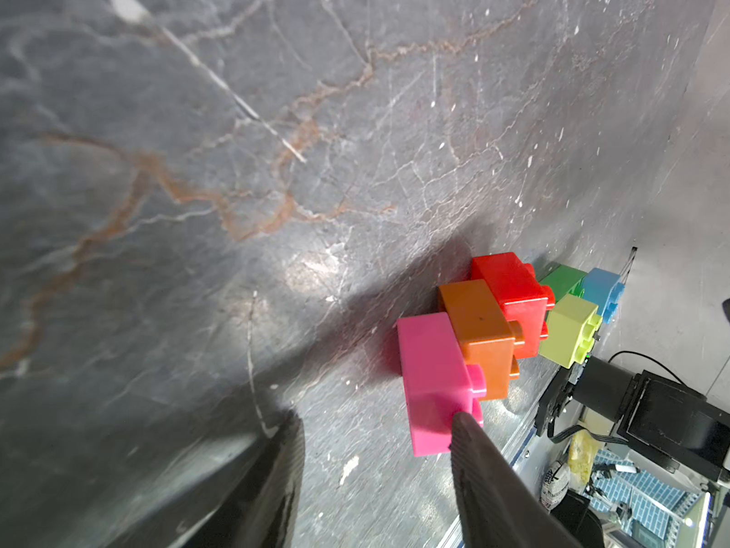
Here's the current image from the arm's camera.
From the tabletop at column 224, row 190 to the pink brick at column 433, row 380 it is three inches.
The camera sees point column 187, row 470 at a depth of three inches.
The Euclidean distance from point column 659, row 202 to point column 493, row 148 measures twenty-five inches.
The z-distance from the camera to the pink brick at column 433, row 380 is four inches.
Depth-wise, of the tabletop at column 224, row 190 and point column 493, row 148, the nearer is the tabletop at column 224, row 190.
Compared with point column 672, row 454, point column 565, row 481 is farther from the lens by twelve inches.
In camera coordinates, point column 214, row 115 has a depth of two inches.
